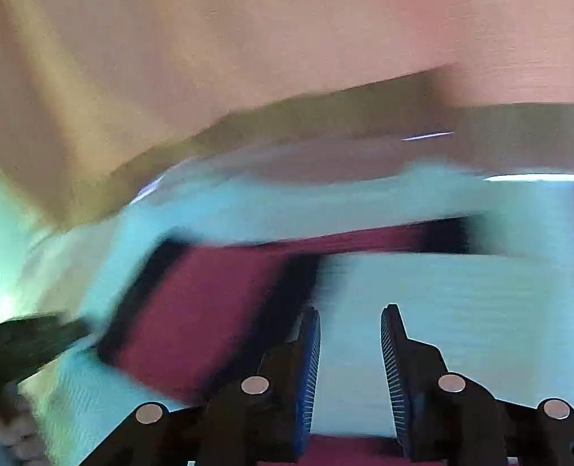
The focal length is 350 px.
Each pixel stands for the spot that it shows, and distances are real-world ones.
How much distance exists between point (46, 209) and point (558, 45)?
2.236 feet

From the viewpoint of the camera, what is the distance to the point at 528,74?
0.174 meters

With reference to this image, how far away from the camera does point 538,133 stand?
0.663 ft

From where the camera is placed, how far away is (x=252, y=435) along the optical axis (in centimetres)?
6.5

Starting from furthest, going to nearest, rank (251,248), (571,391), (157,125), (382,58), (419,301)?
(157,125) > (251,248) > (382,58) > (419,301) > (571,391)

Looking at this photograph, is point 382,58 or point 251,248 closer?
point 382,58

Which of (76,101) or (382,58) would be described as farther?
(76,101)

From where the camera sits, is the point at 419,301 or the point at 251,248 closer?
the point at 419,301

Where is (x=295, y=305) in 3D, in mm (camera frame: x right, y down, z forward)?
(5, 51, 244)

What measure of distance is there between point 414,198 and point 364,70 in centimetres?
11.6

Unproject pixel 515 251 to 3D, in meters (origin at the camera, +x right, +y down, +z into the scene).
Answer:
(0.151, 0.013, 0.196)

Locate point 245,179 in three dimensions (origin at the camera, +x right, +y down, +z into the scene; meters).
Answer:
(-0.046, -0.058, 0.381)

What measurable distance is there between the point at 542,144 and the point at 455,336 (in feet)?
0.536

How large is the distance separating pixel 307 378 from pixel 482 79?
21.8 cm

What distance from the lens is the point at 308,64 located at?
0.275 metres

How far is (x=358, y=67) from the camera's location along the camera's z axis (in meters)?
0.264

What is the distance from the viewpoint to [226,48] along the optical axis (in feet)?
0.913

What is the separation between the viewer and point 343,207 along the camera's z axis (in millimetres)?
290

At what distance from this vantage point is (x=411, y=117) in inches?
11.10

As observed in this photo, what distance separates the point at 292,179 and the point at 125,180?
0.251m

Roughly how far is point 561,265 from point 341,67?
0.231 metres

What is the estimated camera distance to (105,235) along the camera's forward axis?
45.4 centimetres

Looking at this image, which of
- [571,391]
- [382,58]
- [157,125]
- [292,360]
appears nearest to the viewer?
[292,360]
